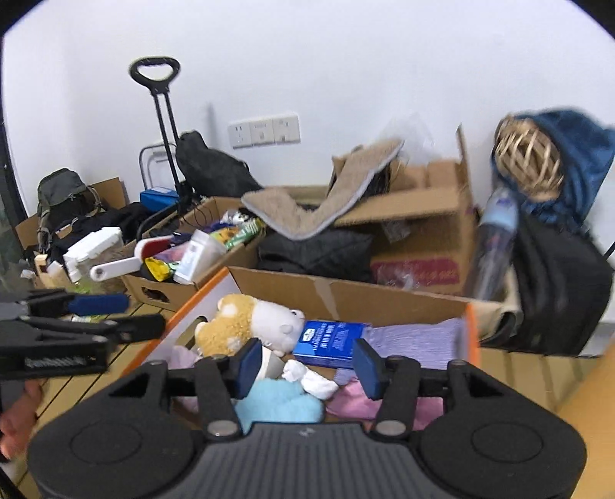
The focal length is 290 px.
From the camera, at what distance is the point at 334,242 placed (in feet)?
1.294

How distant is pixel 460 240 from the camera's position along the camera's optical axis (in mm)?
423

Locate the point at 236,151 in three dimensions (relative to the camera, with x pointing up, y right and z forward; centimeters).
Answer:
(44.0, -25.0, 90.5)

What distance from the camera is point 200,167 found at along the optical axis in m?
0.714

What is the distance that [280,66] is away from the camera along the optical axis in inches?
27.22

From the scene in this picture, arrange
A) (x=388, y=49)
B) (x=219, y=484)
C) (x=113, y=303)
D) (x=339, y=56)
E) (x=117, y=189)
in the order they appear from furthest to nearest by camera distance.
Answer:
(x=117, y=189) → (x=339, y=56) → (x=388, y=49) → (x=113, y=303) → (x=219, y=484)

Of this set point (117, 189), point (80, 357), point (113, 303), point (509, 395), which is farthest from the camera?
point (117, 189)

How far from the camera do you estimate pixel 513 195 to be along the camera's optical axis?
411 millimetres

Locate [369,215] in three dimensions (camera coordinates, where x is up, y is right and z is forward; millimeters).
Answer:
(94, 92, 418)

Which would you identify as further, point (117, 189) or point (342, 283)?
point (117, 189)

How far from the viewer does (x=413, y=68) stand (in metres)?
0.577

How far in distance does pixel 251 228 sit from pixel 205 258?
0.528 ft

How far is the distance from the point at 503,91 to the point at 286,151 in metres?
0.696

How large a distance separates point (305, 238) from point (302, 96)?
572mm

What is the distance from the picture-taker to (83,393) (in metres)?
0.299

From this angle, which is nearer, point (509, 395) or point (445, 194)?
point (509, 395)

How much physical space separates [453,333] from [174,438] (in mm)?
290

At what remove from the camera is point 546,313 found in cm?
26.1

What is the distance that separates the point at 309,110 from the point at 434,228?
0.562 m

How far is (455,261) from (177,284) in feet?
1.443

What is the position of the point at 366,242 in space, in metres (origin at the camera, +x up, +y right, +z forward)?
(0.047, 0.077, 0.370)

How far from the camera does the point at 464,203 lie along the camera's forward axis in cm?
42.0

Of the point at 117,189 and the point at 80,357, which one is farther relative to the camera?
the point at 117,189
